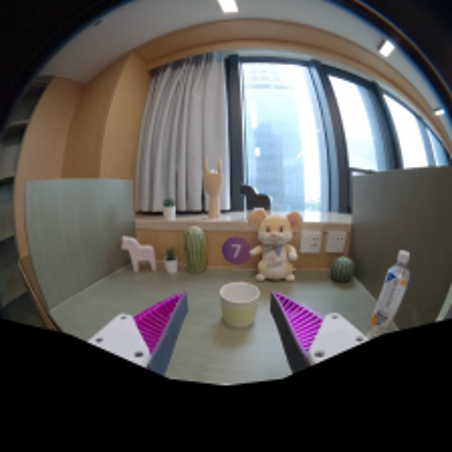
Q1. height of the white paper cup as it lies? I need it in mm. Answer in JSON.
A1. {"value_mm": 86}

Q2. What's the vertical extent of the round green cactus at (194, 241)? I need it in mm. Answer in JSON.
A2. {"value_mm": 171}

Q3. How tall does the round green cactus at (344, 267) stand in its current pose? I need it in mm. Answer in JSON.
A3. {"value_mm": 86}

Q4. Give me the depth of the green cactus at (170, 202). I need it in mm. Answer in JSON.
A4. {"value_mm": 757}

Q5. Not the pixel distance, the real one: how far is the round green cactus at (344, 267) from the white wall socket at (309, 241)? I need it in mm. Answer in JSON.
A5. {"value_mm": 181}

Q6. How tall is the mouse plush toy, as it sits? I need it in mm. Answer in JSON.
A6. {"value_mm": 230}

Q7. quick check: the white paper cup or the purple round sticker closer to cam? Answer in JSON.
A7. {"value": "white paper cup"}

